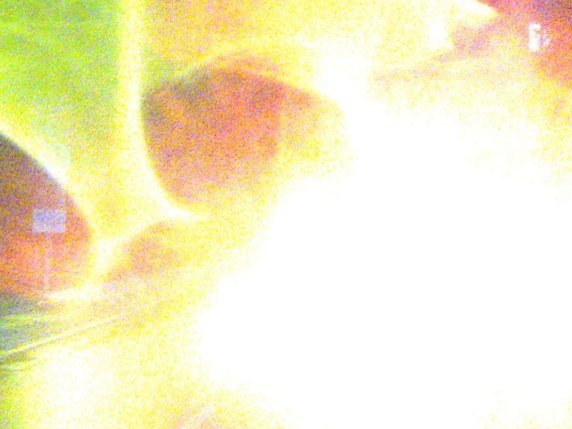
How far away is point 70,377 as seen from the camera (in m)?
49.5

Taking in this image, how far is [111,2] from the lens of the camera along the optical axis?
48222 millimetres

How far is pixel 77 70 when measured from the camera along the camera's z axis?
49228 mm

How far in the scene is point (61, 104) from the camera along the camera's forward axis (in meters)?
49.6

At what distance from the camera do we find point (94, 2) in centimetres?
4853
